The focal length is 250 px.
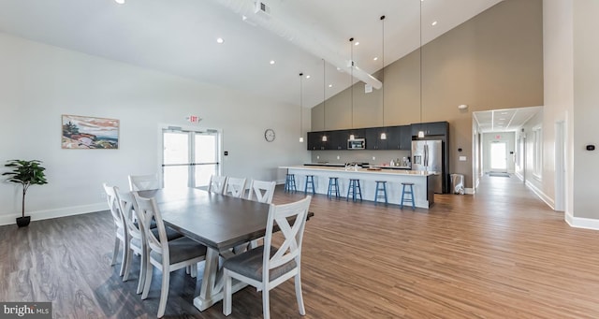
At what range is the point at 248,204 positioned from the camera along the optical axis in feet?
8.86

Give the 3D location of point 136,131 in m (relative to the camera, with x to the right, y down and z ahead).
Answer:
(-3.88, -0.67, 5.82)

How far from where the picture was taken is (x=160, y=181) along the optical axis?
632cm

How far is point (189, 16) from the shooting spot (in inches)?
183

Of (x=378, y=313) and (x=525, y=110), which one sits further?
(x=525, y=110)

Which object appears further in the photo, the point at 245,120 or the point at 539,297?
the point at 245,120

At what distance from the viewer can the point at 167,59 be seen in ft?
18.7

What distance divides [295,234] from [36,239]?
4300mm

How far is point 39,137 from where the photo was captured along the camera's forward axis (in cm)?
464

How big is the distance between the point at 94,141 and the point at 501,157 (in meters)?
19.8

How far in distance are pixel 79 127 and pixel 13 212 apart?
1.85m

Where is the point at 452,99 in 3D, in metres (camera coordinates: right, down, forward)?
(4.68, -1.83, 7.50)

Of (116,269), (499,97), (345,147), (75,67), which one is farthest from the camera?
(345,147)

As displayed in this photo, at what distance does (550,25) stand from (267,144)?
799cm

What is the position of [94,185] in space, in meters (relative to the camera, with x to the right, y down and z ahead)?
(-4.41, 0.57, 5.30)

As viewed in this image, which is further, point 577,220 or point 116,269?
point 577,220

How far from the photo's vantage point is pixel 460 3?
6.29 metres

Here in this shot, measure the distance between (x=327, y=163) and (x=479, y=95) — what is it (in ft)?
18.3

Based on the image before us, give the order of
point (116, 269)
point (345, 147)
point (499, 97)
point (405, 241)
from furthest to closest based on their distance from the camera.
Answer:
point (345, 147) → point (499, 97) → point (405, 241) → point (116, 269)

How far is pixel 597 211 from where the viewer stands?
4020mm

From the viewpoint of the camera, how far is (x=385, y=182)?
19.8 ft

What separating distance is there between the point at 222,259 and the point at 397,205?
4.48 metres

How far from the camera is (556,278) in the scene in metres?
2.50
